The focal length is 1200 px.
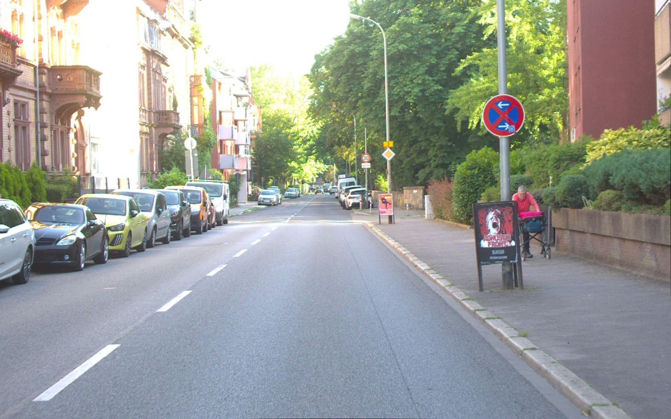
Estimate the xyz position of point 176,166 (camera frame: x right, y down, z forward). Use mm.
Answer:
(-9459, -2358, 72283)

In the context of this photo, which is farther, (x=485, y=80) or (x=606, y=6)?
(x=485, y=80)

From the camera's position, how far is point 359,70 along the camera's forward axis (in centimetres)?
7611

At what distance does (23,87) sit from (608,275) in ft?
85.6

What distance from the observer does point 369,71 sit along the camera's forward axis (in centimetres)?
7591

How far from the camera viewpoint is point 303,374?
9.80m

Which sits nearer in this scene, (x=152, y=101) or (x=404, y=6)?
(x=152, y=101)

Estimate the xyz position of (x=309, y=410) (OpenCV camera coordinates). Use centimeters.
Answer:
(-16, 142, 836)

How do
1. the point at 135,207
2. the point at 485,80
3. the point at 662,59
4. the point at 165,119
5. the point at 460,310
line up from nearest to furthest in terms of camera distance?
1. the point at 460,310
2. the point at 135,207
3. the point at 662,59
4. the point at 485,80
5. the point at 165,119

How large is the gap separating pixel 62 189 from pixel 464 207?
527 inches

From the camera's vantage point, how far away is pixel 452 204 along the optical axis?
154ft

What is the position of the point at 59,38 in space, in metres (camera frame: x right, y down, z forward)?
(-10.00, -6.07, 43.83)

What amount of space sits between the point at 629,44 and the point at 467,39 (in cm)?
3251

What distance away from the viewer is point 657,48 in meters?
39.2

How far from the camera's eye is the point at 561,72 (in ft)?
196

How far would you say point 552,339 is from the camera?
457 inches

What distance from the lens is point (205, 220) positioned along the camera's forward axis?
42608mm

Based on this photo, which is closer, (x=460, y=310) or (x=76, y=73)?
(x=460, y=310)

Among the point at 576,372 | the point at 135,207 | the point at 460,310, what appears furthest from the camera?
the point at 135,207

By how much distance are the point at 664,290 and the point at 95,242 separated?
477 inches

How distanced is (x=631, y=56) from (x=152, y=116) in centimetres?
3449

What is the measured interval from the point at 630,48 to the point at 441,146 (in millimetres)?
35666

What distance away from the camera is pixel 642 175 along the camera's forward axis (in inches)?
732
